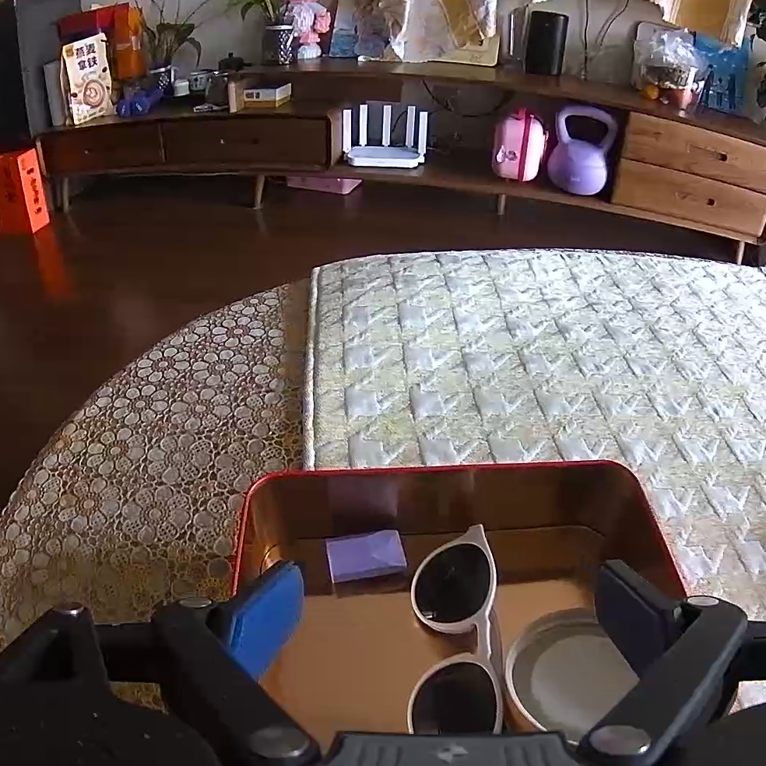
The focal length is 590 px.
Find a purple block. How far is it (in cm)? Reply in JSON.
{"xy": [367, 556], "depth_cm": 27.2}
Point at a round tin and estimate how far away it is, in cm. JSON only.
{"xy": [570, 679], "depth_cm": 22.6}
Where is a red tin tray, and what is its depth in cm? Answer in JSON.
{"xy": [449, 476], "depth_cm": 26.6}
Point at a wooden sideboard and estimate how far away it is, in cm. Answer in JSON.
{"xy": [698, 170], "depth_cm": 144.6}
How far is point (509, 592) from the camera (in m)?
0.28
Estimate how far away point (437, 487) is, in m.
0.27
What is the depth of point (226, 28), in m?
1.54
